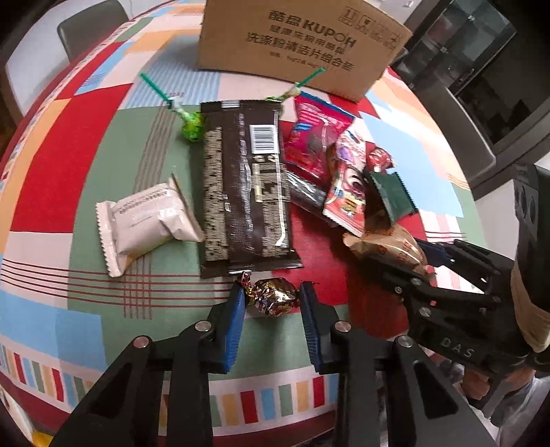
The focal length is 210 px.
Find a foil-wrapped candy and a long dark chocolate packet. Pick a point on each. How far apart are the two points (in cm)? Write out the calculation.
Foil-wrapped candy: at (274, 297), depth ≈ 11.3 cm
Long dark chocolate packet: at (247, 196), depth ≈ 12.3 cm
Difference across the image ≈ 5.9 cm
Depth difference = 12.3 - 11.3 = 1.0 cm
Straight-line distance = √(difference across the image² + depth difference²) = √(5.9² + 1.0²) = 6.0 cm
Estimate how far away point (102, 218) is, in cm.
9.9
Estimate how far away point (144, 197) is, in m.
0.101
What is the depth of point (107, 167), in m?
0.124
